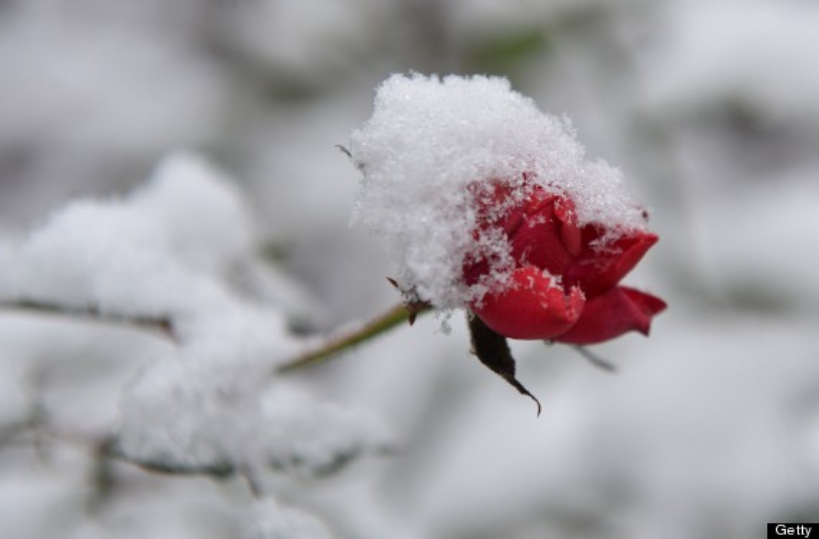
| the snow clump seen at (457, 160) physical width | 51 millimetres. |
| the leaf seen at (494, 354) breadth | 7 millimetres. |
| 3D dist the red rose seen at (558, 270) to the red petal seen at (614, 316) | 19 millimetres. |
